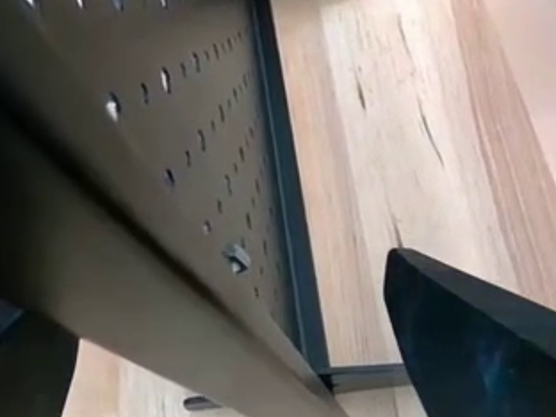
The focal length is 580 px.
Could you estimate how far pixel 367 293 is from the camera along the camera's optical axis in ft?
0.95

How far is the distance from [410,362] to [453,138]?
0.768 ft

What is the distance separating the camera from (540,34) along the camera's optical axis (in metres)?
0.33

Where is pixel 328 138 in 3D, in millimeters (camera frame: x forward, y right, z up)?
(330, 27, 40)

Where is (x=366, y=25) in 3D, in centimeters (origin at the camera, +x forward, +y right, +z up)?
(35.7, 5.2, 11.2)

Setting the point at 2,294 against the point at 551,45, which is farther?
the point at 551,45

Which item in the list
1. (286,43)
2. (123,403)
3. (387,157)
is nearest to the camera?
(123,403)

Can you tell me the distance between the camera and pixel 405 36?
0.35 m

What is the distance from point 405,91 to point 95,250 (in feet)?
0.96

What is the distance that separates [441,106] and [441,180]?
0.04 meters

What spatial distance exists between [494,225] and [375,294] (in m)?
0.07

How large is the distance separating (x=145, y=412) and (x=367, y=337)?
4.53 inches

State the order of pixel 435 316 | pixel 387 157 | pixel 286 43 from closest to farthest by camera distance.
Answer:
pixel 435 316 → pixel 387 157 → pixel 286 43

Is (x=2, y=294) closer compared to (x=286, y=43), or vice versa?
(x=2, y=294)

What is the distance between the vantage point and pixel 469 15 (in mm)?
347

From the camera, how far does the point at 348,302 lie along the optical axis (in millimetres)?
290

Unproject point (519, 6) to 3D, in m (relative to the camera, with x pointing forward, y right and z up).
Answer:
(0.342, 0.133, 0.114)

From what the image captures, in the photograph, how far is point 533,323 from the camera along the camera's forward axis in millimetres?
83

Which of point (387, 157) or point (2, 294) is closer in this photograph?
point (2, 294)

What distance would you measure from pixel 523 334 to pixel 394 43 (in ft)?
0.96

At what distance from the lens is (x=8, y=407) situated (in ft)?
0.22

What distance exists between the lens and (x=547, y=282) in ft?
0.92

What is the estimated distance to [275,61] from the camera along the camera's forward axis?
0.34 m
